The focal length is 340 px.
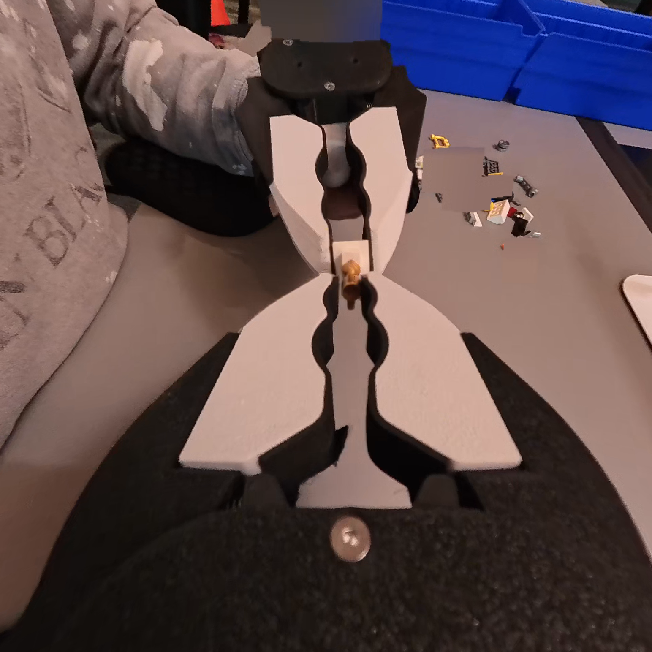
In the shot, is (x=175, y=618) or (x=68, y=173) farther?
(x=68, y=173)

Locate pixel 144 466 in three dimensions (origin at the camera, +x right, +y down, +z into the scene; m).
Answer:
(-0.033, 0.025, 0.068)

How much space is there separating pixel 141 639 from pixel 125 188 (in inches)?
14.51

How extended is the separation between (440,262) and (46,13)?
0.34 meters

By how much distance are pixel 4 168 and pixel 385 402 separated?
23.2 centimetres

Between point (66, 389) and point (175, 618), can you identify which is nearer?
point (175, 618)

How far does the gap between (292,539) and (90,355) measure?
25.1 centimetres

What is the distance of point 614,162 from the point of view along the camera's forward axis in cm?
44.1

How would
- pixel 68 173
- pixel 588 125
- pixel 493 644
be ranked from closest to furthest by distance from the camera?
pixel 493 644 → pixel 68 173 → pixel 588 125

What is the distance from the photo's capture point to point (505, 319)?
28.8 cm

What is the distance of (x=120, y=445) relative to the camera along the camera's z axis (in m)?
0.07

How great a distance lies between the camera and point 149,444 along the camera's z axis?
0.234ft

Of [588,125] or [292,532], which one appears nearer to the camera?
[292,532]

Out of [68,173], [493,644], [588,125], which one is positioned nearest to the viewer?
[493,644]

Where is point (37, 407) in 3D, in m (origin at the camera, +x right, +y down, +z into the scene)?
(-0.176, 0.048, 0.230)

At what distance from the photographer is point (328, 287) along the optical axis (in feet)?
0.38

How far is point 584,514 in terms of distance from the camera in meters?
0.06

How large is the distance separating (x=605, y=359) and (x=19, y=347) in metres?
0.41

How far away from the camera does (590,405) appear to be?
0.25 m

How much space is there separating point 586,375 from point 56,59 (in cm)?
45.0

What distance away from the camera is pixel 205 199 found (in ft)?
1.02

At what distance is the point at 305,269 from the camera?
0.30 metres

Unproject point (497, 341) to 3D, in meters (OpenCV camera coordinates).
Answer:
(0.145, 0.011, 0.276)
